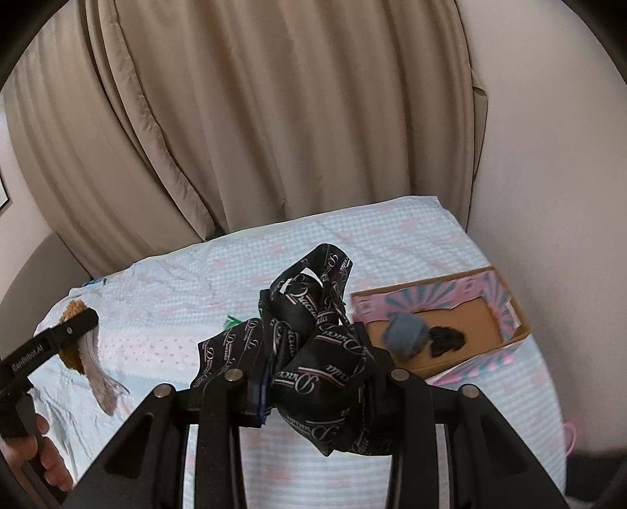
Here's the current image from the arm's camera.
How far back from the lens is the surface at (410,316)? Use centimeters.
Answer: The surface at (410,316) sits about 39.9cm away.
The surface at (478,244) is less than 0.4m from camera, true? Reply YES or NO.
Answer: NO
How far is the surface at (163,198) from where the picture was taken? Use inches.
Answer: I'd estimate 29.9in.
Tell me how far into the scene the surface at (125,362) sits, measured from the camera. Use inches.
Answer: 21.3in from the camera.
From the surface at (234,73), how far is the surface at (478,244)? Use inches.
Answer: approx 41.2in
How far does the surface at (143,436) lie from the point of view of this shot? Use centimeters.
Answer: Its depth is about 4.5cm.
